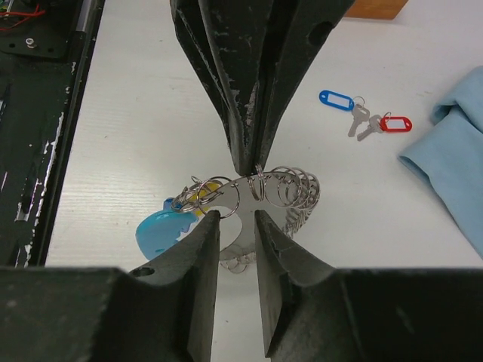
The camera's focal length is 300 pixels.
How far do the fingertips need to slide left or right to match up with the red-tagged key at column 391, row 124?
Options: 20 cm right | 20 cm left
20 cm right
Right or left: which way to slide the gripper toward the light-blue cloth at column 445, row 158?
Options: left | right
right
Looking at the gripper, is the blue-tagged key at column 330, row 98 off to its left or its right?
Options: left | right
right
How far is it, along the gripper's heading, from the fingertips to the light-blue cloth at column 445, row 158?
Options: 16 cm | 9 cm | 6 cm
16 cm
